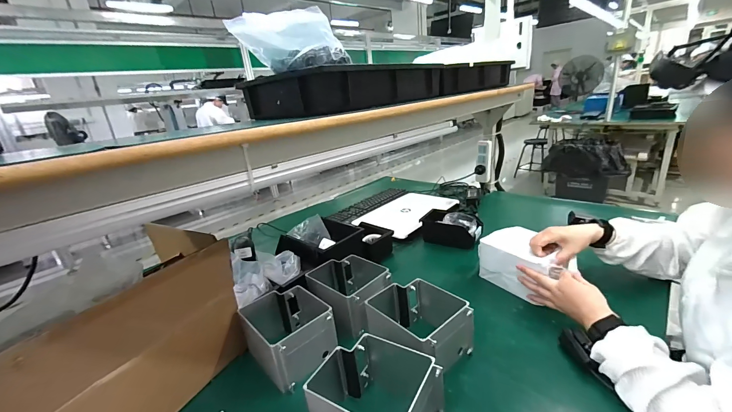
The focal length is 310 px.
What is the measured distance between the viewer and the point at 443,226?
0.979m

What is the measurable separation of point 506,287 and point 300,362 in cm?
48.4

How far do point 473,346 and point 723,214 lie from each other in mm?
513

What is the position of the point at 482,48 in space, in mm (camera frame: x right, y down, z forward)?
(437, -590, 1171)

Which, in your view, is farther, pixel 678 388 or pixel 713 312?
pixel 713 312

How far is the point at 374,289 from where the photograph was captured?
650 millimetres

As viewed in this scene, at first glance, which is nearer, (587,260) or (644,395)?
(644,395)

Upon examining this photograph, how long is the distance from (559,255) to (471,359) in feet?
0.987

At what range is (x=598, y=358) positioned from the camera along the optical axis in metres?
0.496

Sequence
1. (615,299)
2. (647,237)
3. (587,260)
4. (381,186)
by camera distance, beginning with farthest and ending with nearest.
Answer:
1. (381,186)
2. (587,260)
3. (615,299)
4. (647,237)

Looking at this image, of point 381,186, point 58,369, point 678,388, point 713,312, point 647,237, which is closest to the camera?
point 58,369

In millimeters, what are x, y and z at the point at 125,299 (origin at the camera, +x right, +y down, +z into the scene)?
(-319, 124, 416)

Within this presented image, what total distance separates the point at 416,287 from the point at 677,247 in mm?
553

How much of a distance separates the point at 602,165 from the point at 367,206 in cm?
205.7

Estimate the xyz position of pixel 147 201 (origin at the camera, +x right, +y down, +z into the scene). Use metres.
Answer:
(-0.273, -0.005, 0.391)

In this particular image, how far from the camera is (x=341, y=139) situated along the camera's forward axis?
581mm

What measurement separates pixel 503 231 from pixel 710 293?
362mm

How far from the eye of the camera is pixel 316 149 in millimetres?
544

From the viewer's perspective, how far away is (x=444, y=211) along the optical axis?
0.988 m

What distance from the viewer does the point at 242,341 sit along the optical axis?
2.068 ft

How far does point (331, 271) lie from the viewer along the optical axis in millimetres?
756

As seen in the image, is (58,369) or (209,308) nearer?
(58,369)

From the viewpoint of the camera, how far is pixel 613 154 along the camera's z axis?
228.3 centimetres
